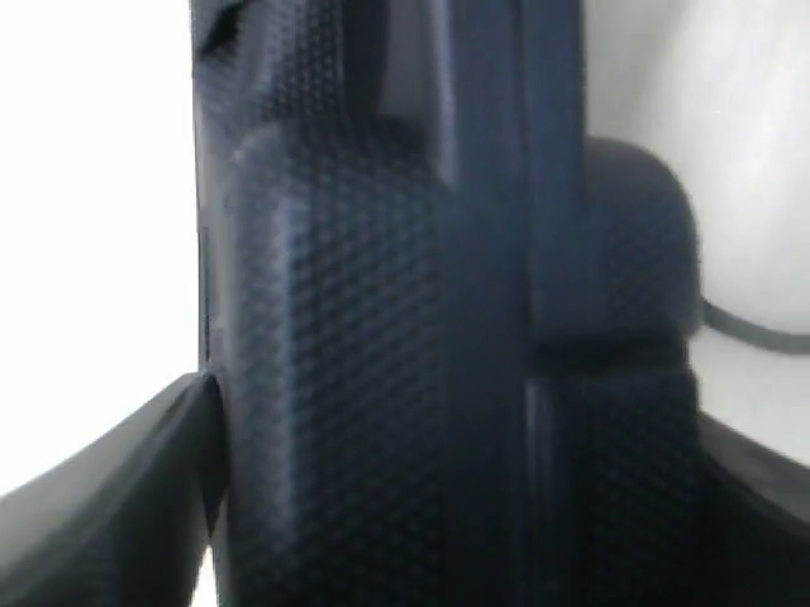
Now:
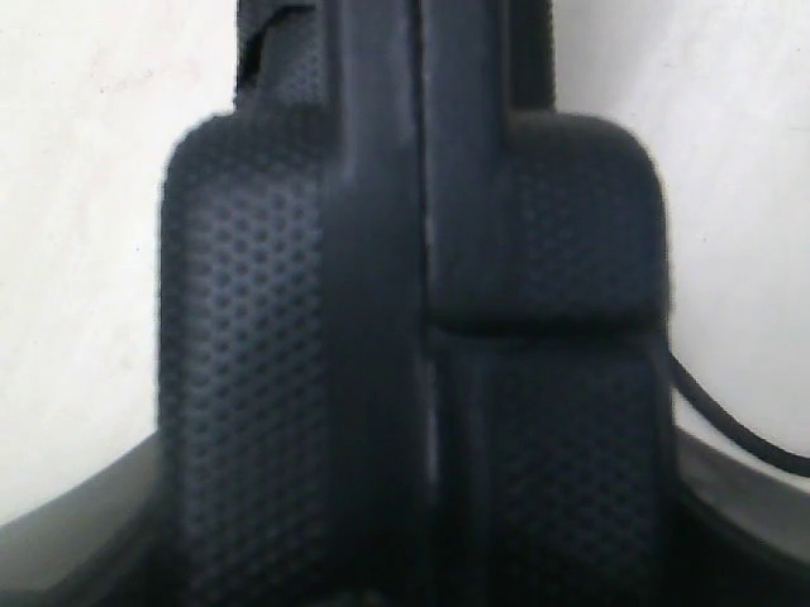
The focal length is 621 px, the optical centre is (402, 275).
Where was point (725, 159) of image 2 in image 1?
[771, 32]
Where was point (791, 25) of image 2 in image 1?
out of view
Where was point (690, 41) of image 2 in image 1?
out of view
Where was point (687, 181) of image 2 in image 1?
[728, 65]
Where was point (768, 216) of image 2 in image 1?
out of view
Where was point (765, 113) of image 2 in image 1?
out of view
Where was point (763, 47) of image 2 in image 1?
out of view
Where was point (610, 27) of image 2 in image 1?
out of view
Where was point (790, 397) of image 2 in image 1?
out of view
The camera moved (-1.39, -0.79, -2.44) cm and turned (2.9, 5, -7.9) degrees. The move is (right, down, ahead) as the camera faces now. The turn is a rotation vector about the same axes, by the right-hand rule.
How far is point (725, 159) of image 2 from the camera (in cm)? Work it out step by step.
Same point in image 1: (771, 32)
Lens distortion: small
Without the rotation = (771, 32) rotated by (-2.9, -5, 7.9) degrees = (722, 124)
Parallax in y = 124 - 159 = -35 px
Pixels from centre = 124 - 275 = -151 px
Depth = (focal length * move down - pixels from centre * move ahead) / parallax = (621 * (-0.79) - (-151) * (-2.44)) / (-35) = (-490.59 - 368.44) / (-35) = -859.03 / (-35) = 24.5 cm
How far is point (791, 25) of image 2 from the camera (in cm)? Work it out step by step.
Same point in image 1: out of view, so can't triangulate
Depth ~ 23.2 cm
